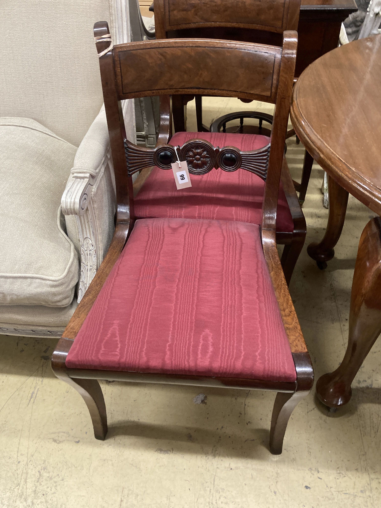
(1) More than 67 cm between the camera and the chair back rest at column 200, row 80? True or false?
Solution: true
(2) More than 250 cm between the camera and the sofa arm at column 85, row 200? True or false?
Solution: false
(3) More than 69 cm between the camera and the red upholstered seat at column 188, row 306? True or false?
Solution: true
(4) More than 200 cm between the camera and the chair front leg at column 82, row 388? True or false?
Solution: false
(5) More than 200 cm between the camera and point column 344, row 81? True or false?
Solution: false
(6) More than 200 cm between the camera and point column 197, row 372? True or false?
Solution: false
